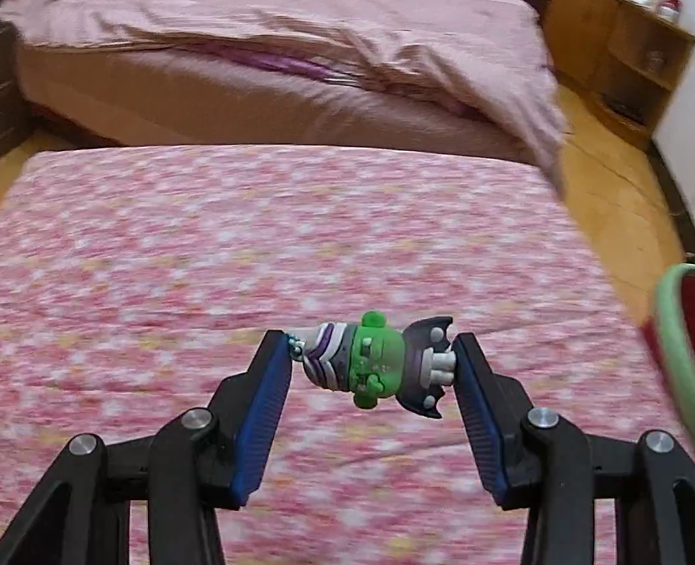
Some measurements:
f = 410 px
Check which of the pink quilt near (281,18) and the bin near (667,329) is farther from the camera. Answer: pink quilt
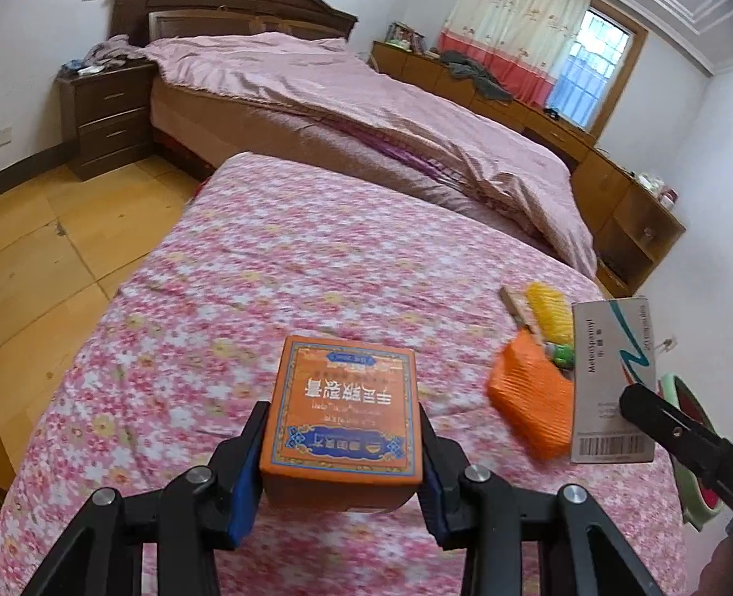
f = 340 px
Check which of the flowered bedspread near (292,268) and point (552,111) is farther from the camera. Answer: point (552,111)
